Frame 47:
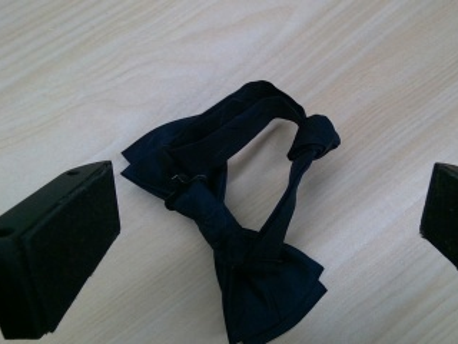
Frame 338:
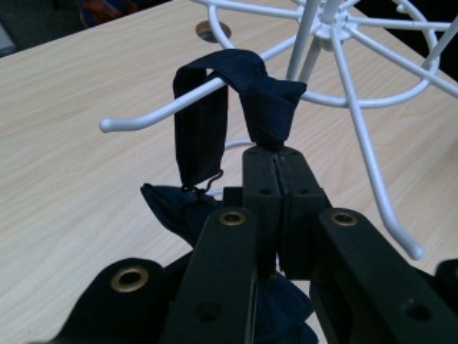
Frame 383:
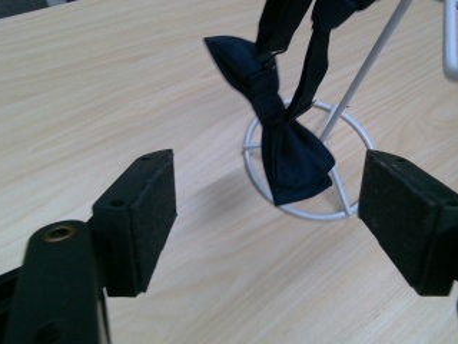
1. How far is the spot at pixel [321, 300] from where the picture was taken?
Roughly 24.9 cm.
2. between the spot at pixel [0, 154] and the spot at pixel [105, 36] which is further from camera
The spot at pixel [105, 36].
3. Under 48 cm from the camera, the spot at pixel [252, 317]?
Yes.
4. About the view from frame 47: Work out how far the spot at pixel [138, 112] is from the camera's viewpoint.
Roughly 17.3 cm.
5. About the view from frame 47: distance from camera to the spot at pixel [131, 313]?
Roughly 15.5 cm.
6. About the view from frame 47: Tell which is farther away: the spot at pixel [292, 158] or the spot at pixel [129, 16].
The spot at pixel [129, 16].
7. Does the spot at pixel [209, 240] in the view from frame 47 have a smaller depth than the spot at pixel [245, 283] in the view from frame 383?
Yes.
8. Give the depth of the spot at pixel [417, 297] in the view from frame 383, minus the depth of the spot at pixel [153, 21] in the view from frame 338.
-18.1 cm.
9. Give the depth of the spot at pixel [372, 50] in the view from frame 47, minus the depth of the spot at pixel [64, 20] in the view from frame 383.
-19.1 cm.
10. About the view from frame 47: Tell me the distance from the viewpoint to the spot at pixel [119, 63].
Roughly 17.8 cm.
